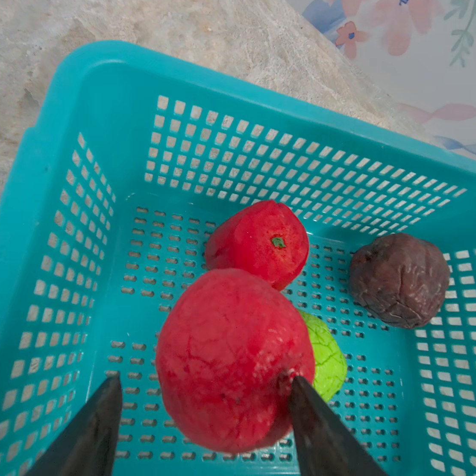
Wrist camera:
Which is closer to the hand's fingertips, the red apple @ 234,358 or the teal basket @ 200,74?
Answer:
the red apple
